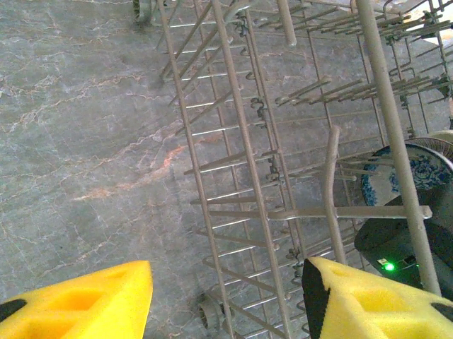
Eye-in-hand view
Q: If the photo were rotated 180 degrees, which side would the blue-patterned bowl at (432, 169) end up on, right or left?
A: left
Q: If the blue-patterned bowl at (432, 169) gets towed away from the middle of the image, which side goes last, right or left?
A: left
